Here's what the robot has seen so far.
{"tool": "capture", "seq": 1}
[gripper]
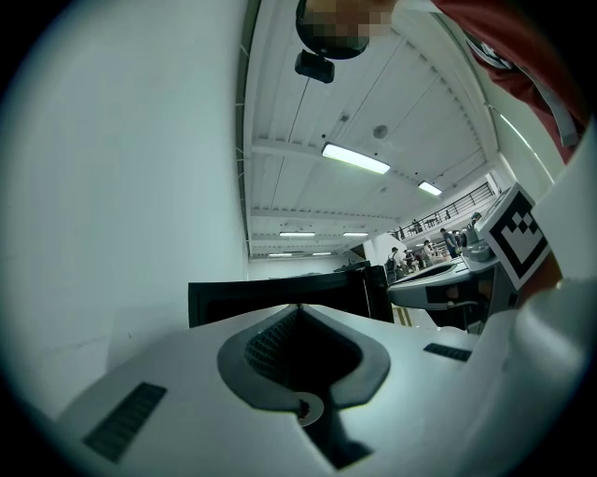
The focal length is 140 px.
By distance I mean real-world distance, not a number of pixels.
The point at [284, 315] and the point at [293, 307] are 1.0 centimetres apart.
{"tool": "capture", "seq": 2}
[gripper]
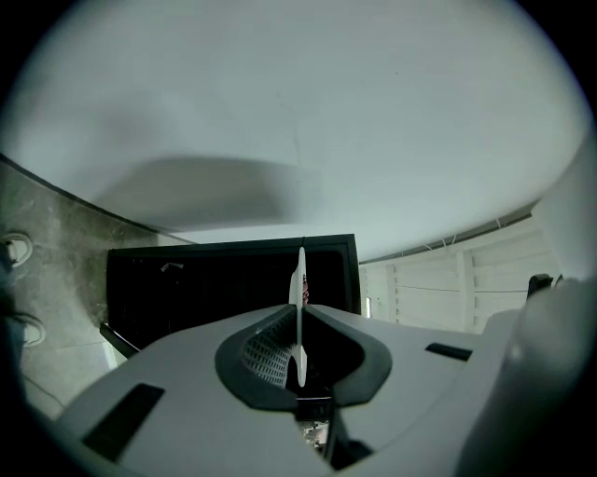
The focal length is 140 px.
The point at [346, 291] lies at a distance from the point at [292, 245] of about 15.5 centimetres.
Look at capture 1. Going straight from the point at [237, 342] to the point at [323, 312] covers 5.9 centimetres.
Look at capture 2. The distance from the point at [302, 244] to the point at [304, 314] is 22.0 centimetres.
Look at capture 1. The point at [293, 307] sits 9.9 centimetres from the camera.
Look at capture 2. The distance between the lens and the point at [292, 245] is 31.4 centimetres.
